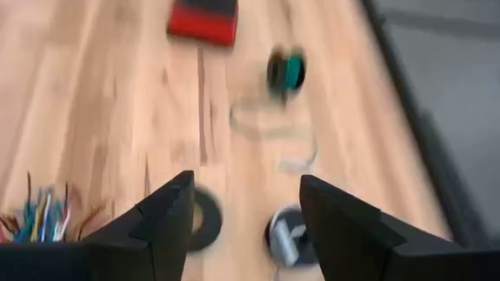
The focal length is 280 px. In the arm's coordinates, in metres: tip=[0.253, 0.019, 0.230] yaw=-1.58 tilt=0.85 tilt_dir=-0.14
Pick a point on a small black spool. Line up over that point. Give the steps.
Small black spool: at (205, 234)
Going straight down, the gripper lands at: (201, 247)
Error right in the image ≈ 0.004 m
Error up in the image ≈ 0.013 m
Image right, in the arm's axes = (cos(yaw), sin(yaw)) = (cos(-1.58), sin(-1.58)) = (-0.009, -1.000)
Image up, in the arm's axes = (-sin(yaw), cos(yaw)) = (1.000, -0.009)
Move = error right · image right + error up · image up = 0.004 · (-0.009, -1.000) + 0.013 · (1.000, -0.009) = (0.013, -0.004) m
New position = tip + move = (0.253, 0.019) + (0.013, -0.004) = (0.266, 0.015) m
Distance to move = √(0.013² + (-0.004)²) = 0.014 m
Lined up already (within 0.02 m)? 0.014 < 0.02, so yes
